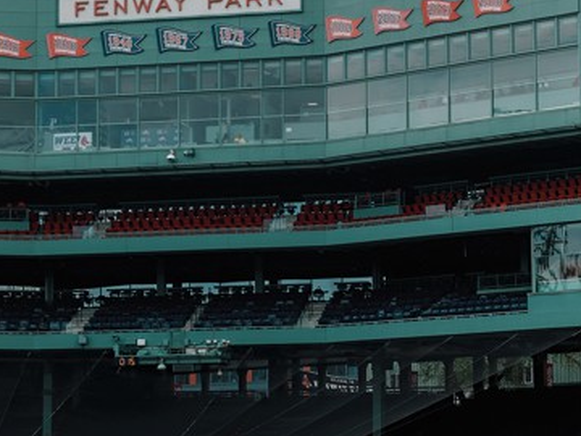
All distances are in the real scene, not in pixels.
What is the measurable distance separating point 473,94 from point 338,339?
10.7 metres

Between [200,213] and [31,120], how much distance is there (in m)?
8.07

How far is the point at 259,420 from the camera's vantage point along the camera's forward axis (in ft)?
203

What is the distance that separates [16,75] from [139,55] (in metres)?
5.29

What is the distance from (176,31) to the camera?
219ft

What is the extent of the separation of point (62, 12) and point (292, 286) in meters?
15.1

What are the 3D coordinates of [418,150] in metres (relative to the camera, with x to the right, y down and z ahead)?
(4.89, -2.56, 62.07)

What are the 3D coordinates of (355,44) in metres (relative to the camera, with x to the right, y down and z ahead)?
(2.60, -6.92, 64.75)

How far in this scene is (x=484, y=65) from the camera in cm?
6143

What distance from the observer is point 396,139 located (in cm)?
6261

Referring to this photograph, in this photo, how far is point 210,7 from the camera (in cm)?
6699

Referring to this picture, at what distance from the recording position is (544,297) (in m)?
57.4

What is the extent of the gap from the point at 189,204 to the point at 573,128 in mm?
18684

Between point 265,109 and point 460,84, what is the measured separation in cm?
831

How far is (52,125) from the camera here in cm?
6698

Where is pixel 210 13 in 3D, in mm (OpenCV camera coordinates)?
(-3301, -8429, 66921)

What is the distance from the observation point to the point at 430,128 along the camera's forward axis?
203ft

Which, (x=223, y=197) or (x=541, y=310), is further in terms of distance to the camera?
(x=223, y=197)

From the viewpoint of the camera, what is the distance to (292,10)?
6626cm

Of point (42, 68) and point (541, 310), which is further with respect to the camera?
point (42, 68)
